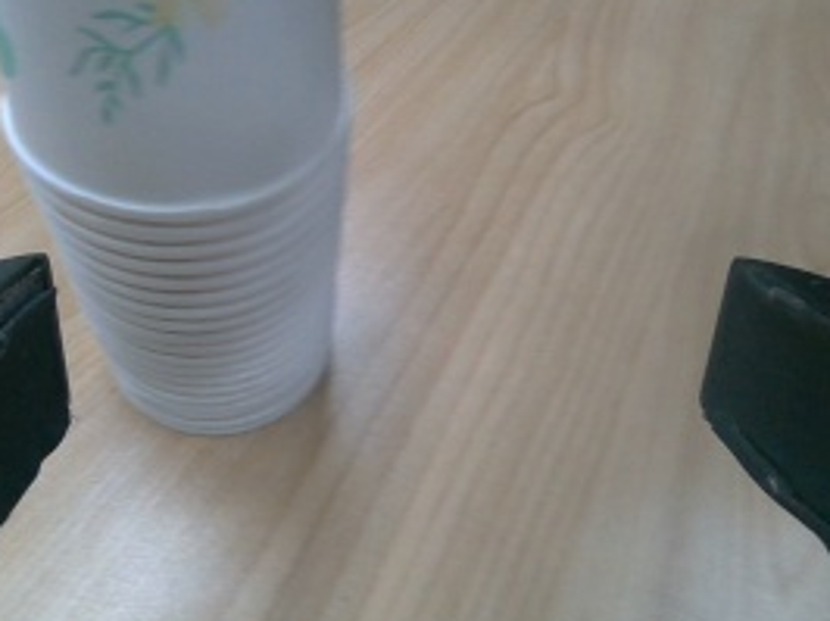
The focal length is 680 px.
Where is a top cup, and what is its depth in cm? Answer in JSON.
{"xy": [160, 17], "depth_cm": 9.8}
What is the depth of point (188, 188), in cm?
12.1
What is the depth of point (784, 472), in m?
0.079
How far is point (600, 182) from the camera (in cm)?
27.6
